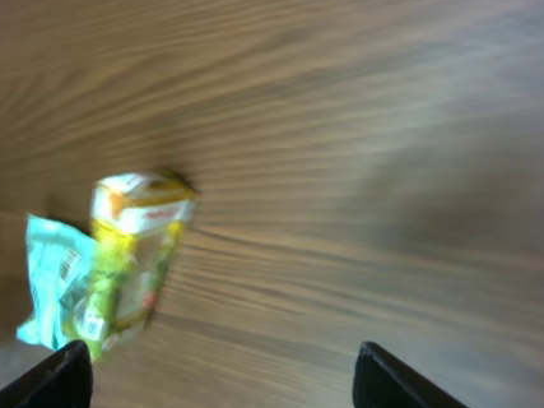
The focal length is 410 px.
From the hand's current position, the packet at pixel (x=143, y=203) is to the left.
The distance from the camera to the packet at pixel (x=143, y=203) comes out to 254 millimeters.
